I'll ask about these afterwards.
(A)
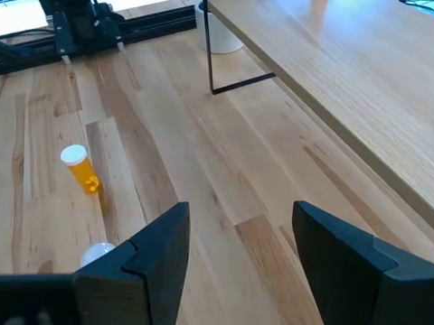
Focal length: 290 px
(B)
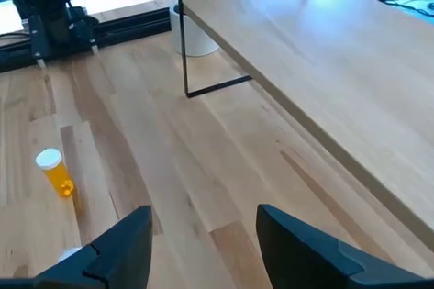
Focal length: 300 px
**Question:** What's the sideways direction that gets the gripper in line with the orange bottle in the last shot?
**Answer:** left

